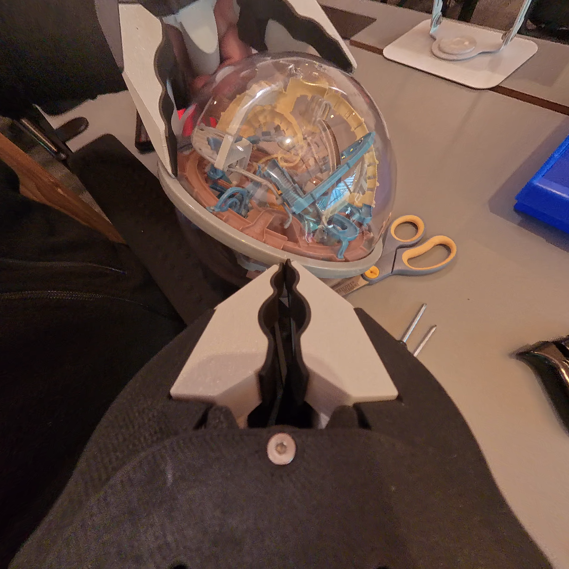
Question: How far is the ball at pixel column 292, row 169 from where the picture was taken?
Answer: 150 mm

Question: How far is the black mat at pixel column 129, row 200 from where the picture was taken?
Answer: 375 mm

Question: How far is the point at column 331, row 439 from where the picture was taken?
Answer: 51 mm

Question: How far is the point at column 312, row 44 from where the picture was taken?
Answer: 171 mm

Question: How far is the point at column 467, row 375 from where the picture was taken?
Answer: 234 mm

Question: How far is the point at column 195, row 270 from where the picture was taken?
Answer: 305 mm

